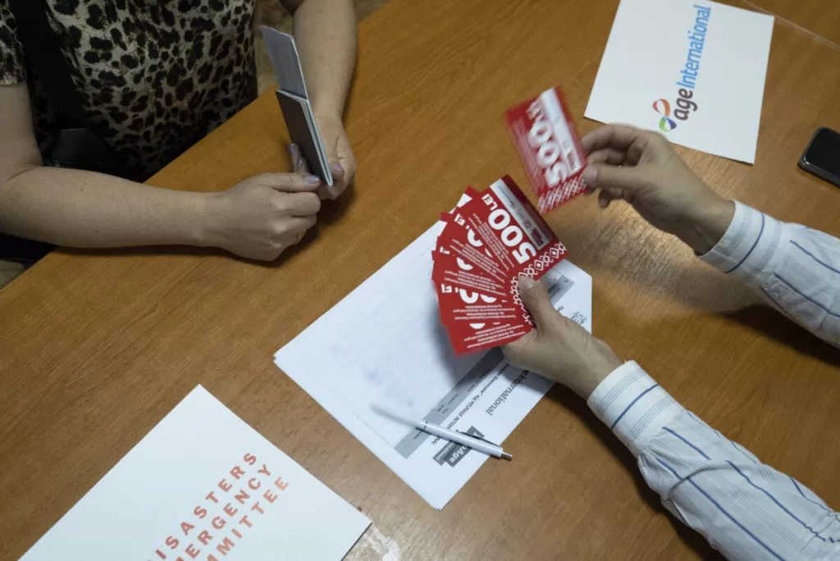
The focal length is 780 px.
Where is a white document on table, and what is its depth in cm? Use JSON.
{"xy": [418, 372], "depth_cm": 75.4}
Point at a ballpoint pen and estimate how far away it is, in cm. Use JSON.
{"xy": [448, 434], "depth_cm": 72.2}
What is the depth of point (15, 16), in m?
0.765
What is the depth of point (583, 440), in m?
0.727
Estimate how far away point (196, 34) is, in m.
0.886
